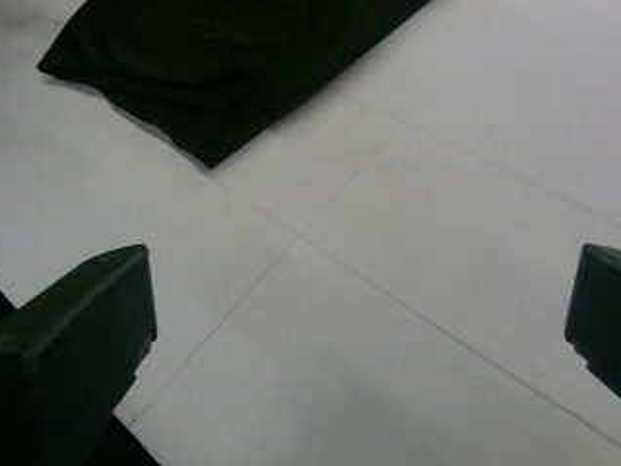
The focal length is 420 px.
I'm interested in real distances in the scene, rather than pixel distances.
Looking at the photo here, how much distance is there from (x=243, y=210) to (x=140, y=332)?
136 mm

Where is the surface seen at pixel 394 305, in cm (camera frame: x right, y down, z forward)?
(3.7, 3.2, 18.5)

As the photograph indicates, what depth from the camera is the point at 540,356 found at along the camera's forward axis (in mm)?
168

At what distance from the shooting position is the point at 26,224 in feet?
0.74

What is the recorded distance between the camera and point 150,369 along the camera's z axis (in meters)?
0.18

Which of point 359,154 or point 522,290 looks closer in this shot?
point 522,290

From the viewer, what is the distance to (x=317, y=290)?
0.628 ft

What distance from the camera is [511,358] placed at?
169 millimetres

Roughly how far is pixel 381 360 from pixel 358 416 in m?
0.02

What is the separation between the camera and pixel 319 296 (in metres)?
0.19

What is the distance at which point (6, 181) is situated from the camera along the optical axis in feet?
0.79

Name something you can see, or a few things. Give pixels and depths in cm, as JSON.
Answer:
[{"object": "cloth", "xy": [229, 59], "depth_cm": 26.0}]

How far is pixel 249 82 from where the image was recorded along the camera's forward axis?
247 millimetres

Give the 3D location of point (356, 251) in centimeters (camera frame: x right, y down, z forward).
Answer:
(2.2, 0.9, 20.0)

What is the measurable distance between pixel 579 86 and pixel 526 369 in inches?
6.97

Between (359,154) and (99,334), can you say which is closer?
(99,334)

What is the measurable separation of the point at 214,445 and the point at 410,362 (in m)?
0.08

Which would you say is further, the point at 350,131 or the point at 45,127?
the point at 45,127
